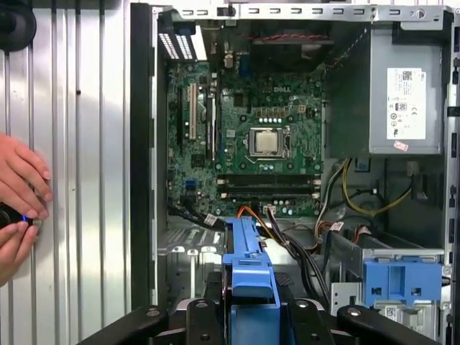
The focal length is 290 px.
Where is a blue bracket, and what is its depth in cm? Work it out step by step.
Location: (407, 280)
Endpoints: (363, 282), (441, 281)
Apparent size = √((441 - 363)² + (282 - 281)²) = 78 px
Actual size ≈ 8.5 cm
Depth = focal length · actual size / apparent size = 290 · 8.5 / 78 = 31.6 cm
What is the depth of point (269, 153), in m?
0.452
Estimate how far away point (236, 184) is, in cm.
45.0
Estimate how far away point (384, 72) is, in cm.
31.1
